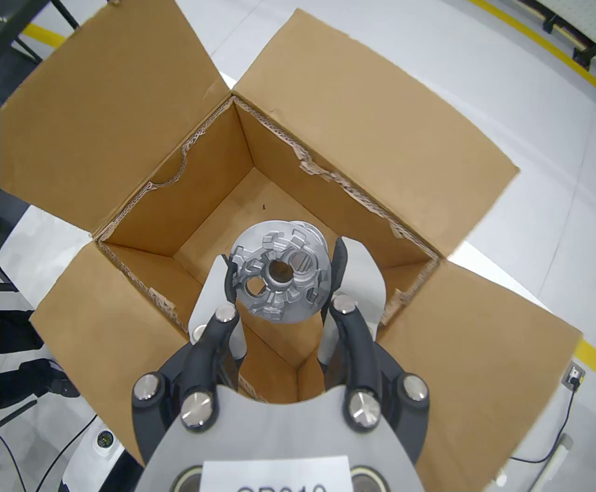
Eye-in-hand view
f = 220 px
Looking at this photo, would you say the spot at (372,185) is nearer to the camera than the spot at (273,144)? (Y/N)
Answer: Y
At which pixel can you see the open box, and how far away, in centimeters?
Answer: (208,186), 33 centimeters
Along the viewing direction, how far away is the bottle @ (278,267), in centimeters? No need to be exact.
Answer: There isn't a bottle in this view.
